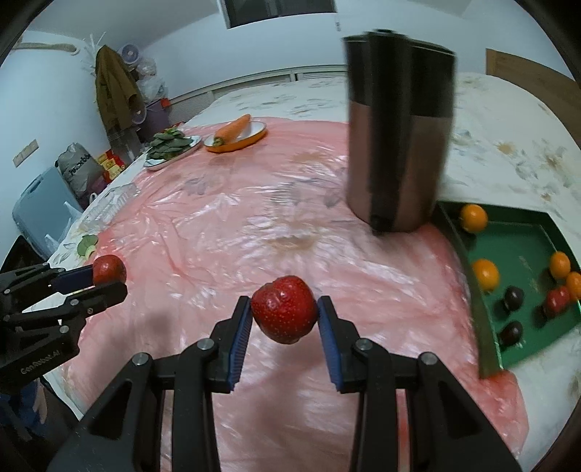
true distance the big strawberry @ x=285, y=312 to the orange @ x=472, y=215 ... 27 centimeters.
camera-nearest of the big strawberry @ x=285, y=312 and the orange @ x=472, y=215 ... The big strawberry.
the big strawberry @ x=285, y=312 est. width ... 3 centimeters.
